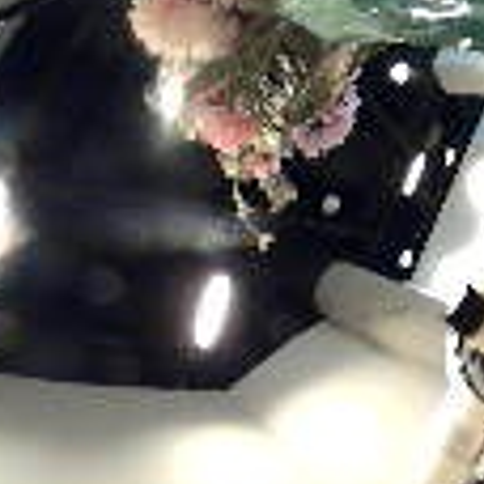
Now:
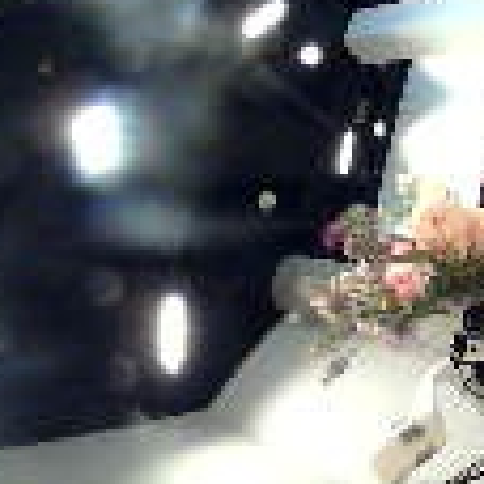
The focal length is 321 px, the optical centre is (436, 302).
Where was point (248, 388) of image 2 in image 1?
[271, 381]
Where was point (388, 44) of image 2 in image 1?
[473, 76]
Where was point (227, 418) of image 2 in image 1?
[243, 405]
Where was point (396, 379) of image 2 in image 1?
[421, 406]
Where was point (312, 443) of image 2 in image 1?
[324, 450]
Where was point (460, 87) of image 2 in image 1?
out of view
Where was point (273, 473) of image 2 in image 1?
[280, 471]
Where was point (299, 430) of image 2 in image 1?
[314, 435]
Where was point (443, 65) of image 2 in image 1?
out of view
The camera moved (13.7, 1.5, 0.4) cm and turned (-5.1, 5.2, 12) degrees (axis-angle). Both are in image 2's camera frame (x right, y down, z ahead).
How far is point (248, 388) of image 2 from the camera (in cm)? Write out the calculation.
Match in image 1: (271, 381)
Lens distortion: too large to triangulate
Depth by eye ~ 270.5 cm
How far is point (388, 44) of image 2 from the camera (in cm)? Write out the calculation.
Match in image 1: (473, 76)
Lens distortion: too large to triangulate
Depth by eye ~ 380.8 cm
